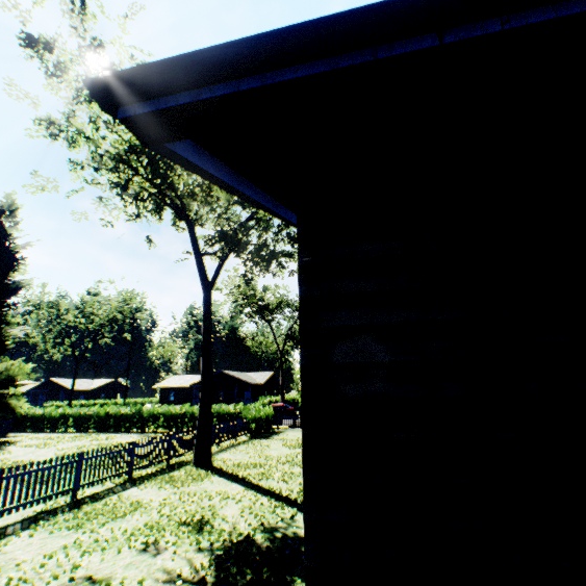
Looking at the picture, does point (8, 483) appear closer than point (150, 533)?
No

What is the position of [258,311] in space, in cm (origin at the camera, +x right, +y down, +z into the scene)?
(-492, 284, 4796)

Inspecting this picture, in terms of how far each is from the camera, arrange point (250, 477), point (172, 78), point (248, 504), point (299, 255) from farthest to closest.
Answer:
point (250, 477) > point (248, 504) > point (299, 255) > point (172, 78)

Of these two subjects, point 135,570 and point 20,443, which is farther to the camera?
point 20,443

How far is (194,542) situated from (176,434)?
9.68m

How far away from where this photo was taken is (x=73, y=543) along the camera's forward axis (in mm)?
7278

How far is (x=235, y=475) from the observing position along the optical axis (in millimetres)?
12894

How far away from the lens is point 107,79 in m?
1.46

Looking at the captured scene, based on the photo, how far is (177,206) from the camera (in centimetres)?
2052

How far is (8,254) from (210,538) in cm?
3195

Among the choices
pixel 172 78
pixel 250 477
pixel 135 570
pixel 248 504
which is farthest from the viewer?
pixel 250 477

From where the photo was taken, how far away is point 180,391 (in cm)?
6196

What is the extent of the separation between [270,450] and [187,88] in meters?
19.5

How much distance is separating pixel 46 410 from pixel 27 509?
94.0 ft

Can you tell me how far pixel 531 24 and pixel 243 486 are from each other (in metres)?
13.1

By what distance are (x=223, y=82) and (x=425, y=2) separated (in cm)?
80

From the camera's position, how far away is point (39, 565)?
6509 mm

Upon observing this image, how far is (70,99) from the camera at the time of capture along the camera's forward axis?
59.9ft

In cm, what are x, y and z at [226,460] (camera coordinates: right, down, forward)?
(-319, 809, 1589)

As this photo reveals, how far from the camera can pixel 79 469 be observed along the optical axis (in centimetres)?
1092

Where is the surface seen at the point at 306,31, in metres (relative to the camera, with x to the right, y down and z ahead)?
(0.05, -0.97, 1.26)

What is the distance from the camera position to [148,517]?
8.83 m

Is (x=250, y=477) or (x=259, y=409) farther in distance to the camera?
(x=259, y=409)
